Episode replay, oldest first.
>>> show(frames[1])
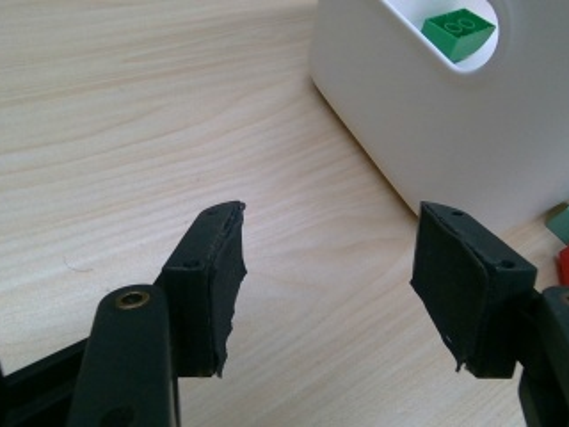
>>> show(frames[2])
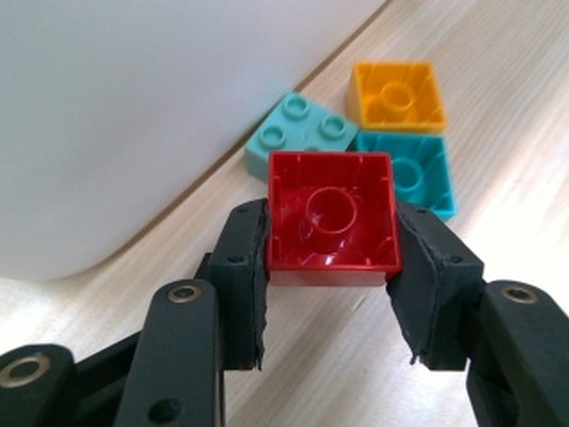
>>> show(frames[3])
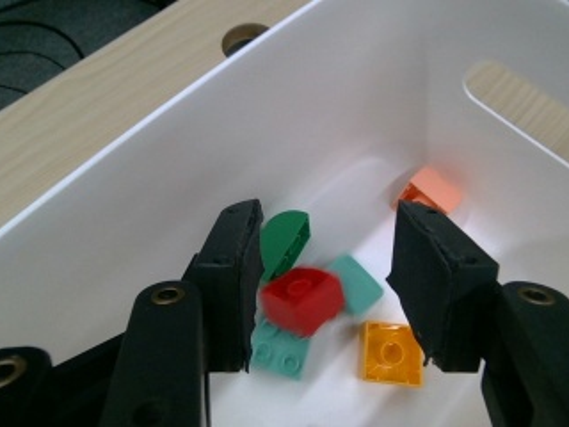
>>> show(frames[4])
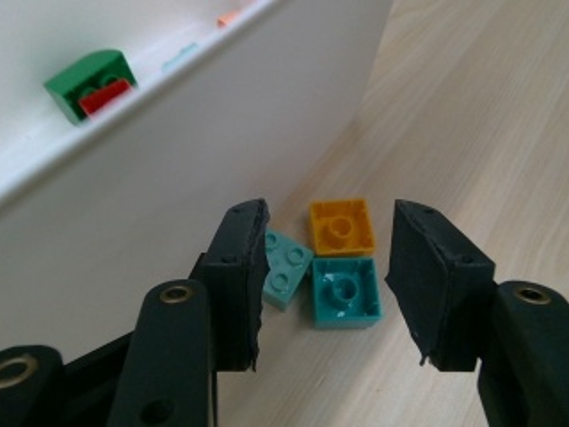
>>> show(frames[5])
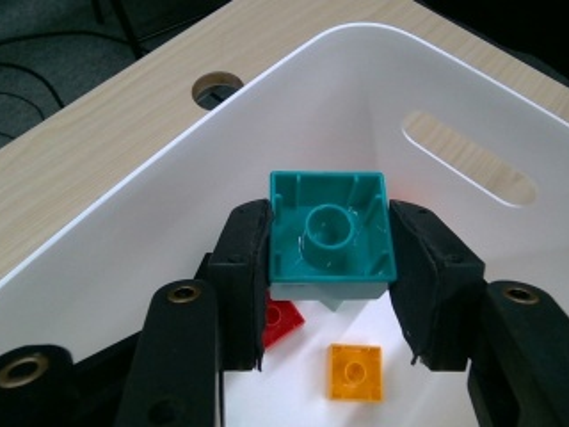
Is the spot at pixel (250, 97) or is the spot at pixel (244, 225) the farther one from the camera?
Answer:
the spot at pixel (250, 97)
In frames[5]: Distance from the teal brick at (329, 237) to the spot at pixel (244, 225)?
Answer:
roughly 2.3 cm
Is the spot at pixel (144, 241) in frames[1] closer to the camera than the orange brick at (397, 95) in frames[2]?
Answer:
nope
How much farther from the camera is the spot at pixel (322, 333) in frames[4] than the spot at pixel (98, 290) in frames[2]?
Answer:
6.5 cm
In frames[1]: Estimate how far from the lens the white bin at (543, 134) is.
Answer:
roughly 13.5 cm
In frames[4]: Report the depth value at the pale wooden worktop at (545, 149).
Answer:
roughly 26.5 cm
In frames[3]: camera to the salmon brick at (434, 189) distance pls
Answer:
roughly 23.9 cm
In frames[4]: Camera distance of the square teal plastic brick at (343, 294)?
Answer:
roughly 20.0 cm
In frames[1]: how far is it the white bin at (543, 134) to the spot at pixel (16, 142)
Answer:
roughly 24.3 cm
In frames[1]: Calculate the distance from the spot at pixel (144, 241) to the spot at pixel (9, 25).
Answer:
roughly 18.7 cm
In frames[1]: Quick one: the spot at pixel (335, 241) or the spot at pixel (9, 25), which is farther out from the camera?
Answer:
the spot at pixel (9, 25)
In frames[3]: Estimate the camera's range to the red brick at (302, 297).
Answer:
roughly 19.6 cm
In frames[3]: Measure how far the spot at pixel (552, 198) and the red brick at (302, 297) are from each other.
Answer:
roughly 14.6 cm
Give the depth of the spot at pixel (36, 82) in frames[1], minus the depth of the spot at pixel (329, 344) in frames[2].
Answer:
9.9 cm
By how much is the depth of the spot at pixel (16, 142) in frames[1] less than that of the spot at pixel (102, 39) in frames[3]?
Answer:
97.5 cm
